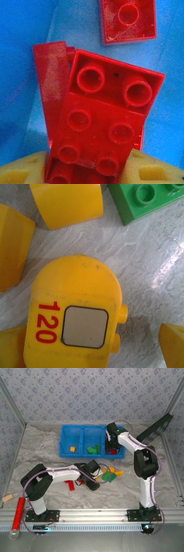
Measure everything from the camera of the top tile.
Q: What do the fingertips have to move, sideways, up/down and forward/back, to reach the stepped red brick located at (99, 132) in meters?
A: Right: 0.007 m, up: 0.027 m, back: 0.013 m
